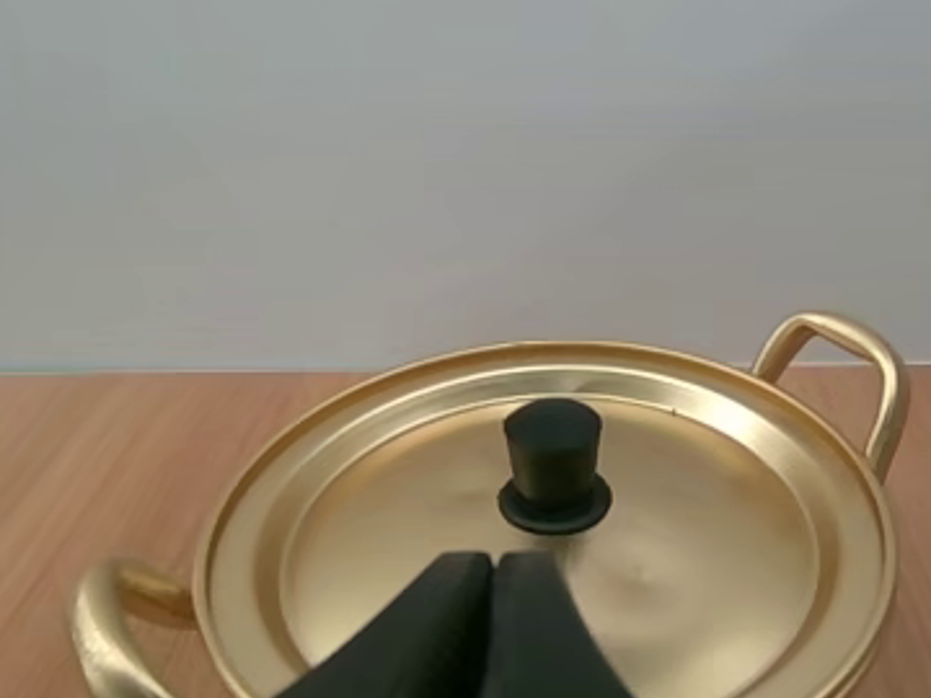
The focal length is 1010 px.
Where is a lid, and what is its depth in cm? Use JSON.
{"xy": [712, 523], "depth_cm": 24.7}
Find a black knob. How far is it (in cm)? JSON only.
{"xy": [557, 495], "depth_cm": 23.6}
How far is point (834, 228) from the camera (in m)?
0.418
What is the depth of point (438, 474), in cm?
26.5
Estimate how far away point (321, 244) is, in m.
0.420
